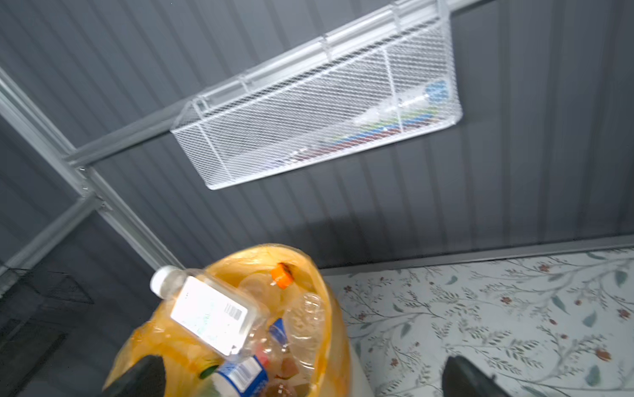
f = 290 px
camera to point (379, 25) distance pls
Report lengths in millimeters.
387
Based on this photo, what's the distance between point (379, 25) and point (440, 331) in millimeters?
475
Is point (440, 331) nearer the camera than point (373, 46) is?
No
